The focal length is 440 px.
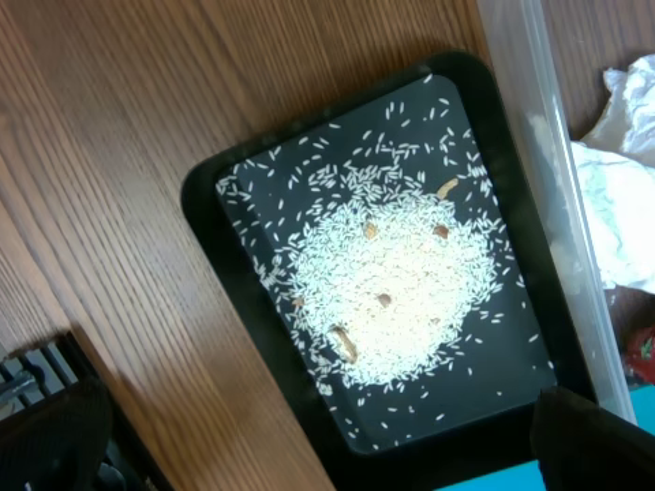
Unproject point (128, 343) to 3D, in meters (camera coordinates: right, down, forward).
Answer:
(-0.150, 0.074, 0.335)

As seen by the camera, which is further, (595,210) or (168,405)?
(168,405)

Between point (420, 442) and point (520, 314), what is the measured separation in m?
0.129

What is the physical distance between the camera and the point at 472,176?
11.35 inches

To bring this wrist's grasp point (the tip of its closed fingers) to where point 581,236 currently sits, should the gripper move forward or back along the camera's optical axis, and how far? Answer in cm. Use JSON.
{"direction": "forward", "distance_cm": 11.0}

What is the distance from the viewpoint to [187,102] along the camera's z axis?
0.278 m

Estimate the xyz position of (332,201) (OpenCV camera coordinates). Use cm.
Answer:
(0.3, -3.0, 29.6)

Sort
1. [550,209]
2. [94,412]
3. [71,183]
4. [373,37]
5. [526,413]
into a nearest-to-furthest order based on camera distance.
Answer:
[94,412] < [550,209] < [373,37] < [71,183] < [526,413]

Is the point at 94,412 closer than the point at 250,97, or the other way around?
the point at 94,412

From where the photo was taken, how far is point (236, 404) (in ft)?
1.142

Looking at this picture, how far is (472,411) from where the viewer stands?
0.341 meters

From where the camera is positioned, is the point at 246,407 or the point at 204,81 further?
the point at 246,407

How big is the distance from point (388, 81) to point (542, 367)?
234mm

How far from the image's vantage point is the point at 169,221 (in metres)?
0.304

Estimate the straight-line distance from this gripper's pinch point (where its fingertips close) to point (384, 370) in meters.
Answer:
0.248

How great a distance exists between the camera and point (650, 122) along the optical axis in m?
0.252

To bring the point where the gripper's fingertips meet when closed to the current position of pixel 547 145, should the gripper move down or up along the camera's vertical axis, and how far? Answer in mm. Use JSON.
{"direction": "up", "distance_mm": 78}

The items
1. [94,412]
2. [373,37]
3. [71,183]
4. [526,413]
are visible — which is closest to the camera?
[94,412]

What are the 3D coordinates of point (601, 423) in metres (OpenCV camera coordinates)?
(0.047, 0.030, 0.075)

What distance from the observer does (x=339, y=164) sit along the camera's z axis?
28.9 cm

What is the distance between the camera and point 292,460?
1.191 feet

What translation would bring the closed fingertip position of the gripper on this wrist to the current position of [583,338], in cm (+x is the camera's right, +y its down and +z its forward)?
(13.5, 1.6, 13.6)

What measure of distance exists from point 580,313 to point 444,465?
0.177 m

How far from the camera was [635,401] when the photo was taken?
0.332 meters

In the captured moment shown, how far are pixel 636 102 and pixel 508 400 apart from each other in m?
0.221

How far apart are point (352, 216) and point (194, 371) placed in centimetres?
17.2
